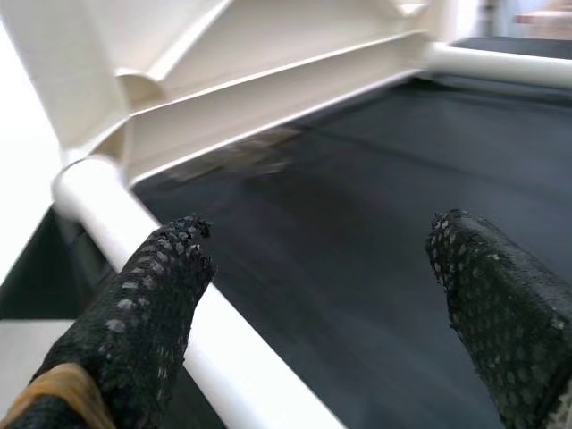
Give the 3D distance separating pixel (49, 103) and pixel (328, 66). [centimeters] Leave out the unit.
26.8
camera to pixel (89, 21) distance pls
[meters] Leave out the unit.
0.224
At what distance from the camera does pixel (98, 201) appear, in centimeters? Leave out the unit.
22.8
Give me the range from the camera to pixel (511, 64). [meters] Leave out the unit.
0.438
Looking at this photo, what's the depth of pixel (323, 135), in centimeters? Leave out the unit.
40.4
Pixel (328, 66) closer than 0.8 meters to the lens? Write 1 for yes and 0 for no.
1
